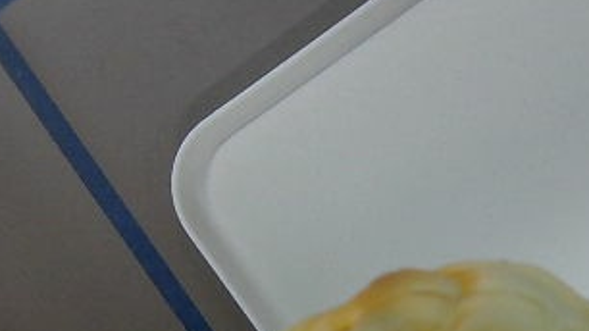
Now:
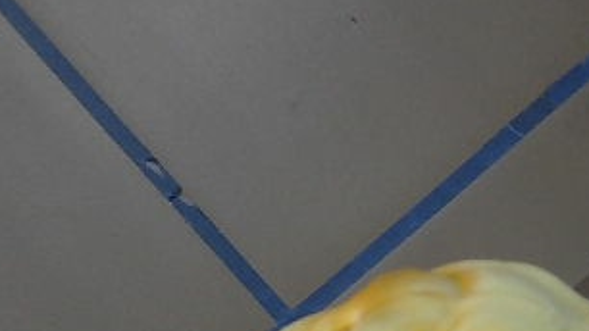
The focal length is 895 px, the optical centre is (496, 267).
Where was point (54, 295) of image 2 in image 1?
out of view
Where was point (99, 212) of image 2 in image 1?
out of view
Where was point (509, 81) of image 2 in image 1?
out of view
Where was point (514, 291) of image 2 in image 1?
moved
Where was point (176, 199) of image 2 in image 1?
out of view
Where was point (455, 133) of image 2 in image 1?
out of view
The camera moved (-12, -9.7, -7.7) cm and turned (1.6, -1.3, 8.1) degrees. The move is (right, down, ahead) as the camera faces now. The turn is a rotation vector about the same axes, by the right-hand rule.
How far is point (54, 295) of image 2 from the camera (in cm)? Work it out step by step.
Match in image 1: out of view, so can't triangulate
Depth ≈ 47.1 cm
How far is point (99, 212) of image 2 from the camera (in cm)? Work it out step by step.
Match in image 1: out of view, so can't triangulate
Depth ≈ 46.2 cm
